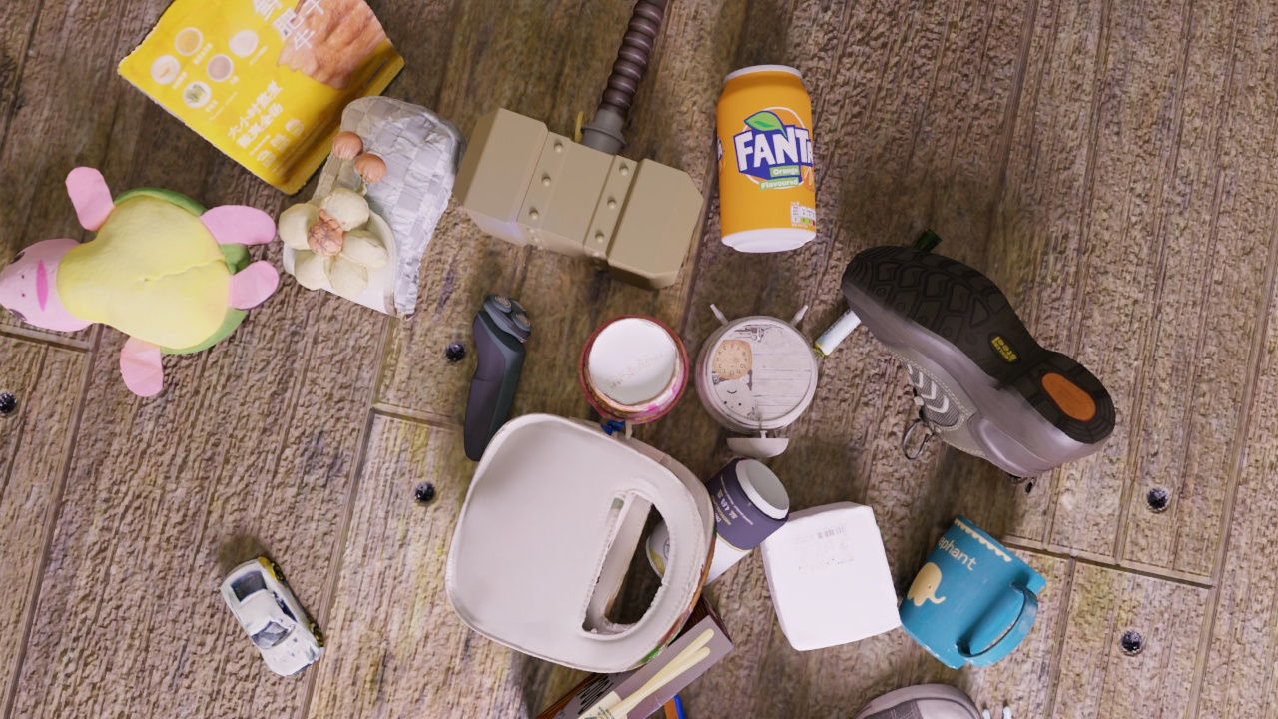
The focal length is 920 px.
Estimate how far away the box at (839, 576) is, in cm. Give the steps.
Edges: (811, 507), (846, 644)
Actual span: about 11.9 cm
Apparent span = sqrt((846 - 811)^2 + (644 - 507)^2) = 141 px
Depth = focal length * actual span / apparent span = 920 * 11.9 / 141 = 77.6 cm
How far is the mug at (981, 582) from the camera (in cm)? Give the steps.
Edges: (1010, 551), (932, 656)
Actual span: about 10.5 cm
Apparent span = sqrt((1010 - 932)^2 + (656 - 551)^2) = 131 px
Depth = focal length * actual span / apparent span = 920 * 10.5 / 131 = 73.7 cm
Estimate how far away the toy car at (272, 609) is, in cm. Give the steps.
Edges: (238, 565), (305, 666)
Actual span: about 10.3 cm
Apparent span = sqrt((305 - 238)^2 + (666 - 565)^2) = 121 px
Depth = focal length * actual span / apparent span = 920 * 10.3 / 121 = 78.3 cm
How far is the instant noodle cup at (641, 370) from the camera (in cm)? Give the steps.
Edges: (579, 370), (689, 370)
Actual span: about 9.0 cm
Apparent span = 689 - 579 = 110 px
Depth = focal length * actual span / apparent span = 920 * 9.0 / 110 = 75.3 cm
